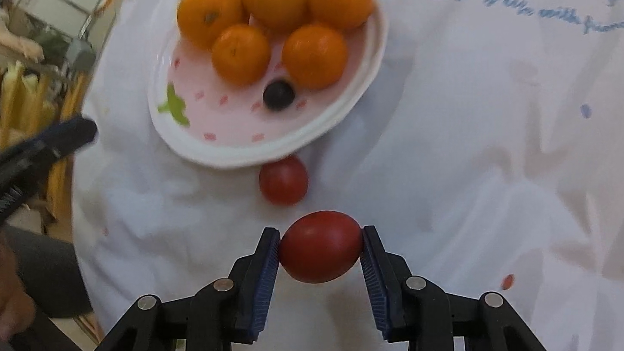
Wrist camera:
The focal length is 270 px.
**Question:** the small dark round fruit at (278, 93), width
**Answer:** It measures about 2 cm.

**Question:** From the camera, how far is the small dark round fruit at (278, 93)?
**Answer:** Depth: 17 cm.

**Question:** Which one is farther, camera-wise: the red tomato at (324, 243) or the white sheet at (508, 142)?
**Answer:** Probably the white sheet.

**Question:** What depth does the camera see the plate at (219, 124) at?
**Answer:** About 19 cm.

